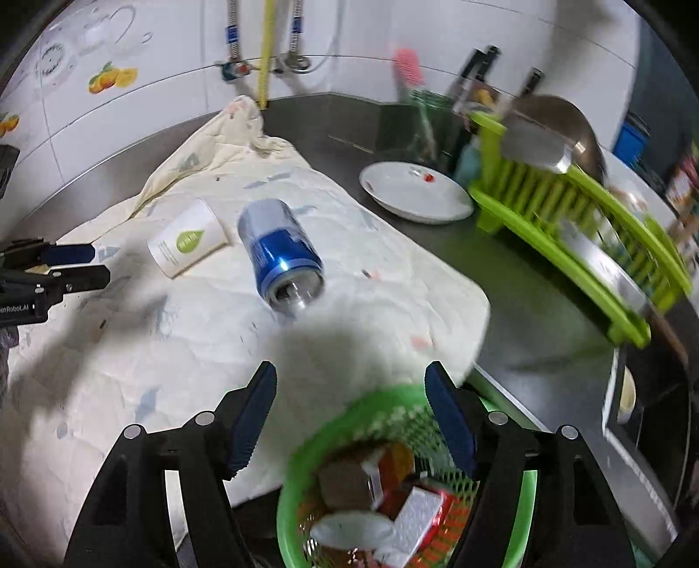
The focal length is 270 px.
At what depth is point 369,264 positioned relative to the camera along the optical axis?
0.304 m

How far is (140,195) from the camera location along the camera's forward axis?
0.345m

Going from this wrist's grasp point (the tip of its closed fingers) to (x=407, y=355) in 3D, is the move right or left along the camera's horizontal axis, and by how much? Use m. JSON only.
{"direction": "right", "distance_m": 0.054}

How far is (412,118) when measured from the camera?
0.497 meters

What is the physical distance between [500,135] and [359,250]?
0.247 metres

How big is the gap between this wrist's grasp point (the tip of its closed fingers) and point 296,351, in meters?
0.110

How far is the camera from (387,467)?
0.811 ft

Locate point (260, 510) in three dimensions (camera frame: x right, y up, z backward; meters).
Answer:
(-0.078, -0.189, -0.172)

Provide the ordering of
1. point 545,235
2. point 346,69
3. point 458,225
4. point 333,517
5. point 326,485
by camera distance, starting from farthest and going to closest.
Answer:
point 346,69
point 458,225
point 545,235
point 326,485
point 333,517

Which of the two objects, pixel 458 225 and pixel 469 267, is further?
pixel 458 225

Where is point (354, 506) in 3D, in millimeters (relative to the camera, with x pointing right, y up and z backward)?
(6, -217, -216)

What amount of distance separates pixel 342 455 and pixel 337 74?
2.487ft

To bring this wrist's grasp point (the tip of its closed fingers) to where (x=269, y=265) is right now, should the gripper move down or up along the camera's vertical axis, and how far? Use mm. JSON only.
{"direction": "up", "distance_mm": 62}

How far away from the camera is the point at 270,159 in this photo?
471mm

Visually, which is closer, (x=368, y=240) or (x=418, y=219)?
(x=368, y=240)

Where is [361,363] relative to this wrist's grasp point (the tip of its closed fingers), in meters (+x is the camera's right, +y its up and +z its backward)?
(0.010, -0.021, -0.098)

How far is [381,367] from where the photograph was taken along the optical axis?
23.3cm

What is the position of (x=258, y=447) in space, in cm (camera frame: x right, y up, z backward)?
(-7.1, -11.9, -17.9)

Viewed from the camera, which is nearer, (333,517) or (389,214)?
(333,517)

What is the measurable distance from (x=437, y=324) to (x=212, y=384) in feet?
0.710

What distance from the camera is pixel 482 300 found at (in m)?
0.257

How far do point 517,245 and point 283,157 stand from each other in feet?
1.505

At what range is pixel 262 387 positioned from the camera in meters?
0.097

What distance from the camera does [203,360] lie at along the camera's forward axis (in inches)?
8.46

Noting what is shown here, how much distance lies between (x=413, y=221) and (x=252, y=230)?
242 mm

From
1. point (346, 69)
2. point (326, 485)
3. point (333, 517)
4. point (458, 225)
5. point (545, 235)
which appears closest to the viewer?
point (333, 517)

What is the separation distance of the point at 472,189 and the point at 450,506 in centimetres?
43.1
